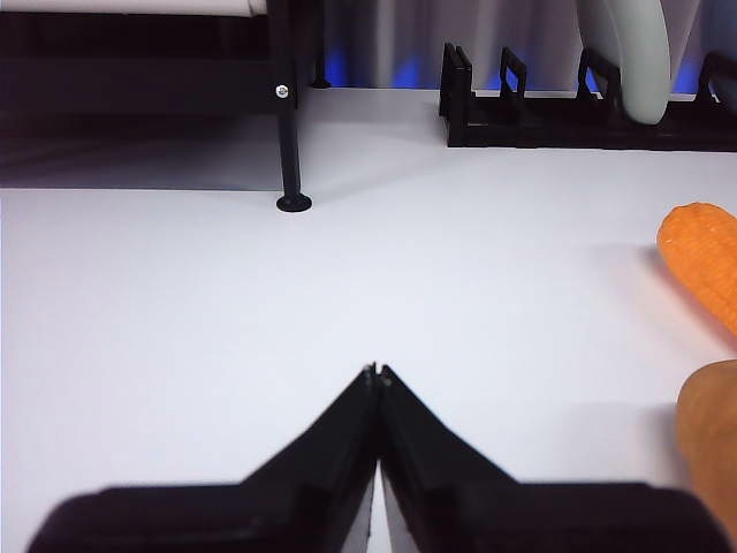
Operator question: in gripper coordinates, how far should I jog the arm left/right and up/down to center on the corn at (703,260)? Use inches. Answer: 7.6 to the right / 1.1 down
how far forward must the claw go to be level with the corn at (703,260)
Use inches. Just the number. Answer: 7.1
